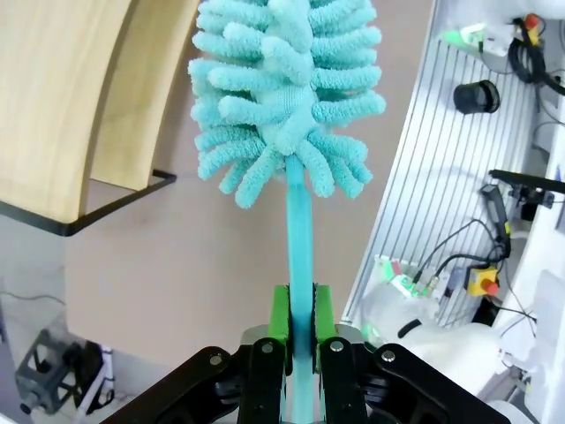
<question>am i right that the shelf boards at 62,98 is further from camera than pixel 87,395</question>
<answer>No</answer>
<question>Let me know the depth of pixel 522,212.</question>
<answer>Around 76.8 cm</answer>
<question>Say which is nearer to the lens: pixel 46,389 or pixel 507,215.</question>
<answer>Pixel 507,215</answer>
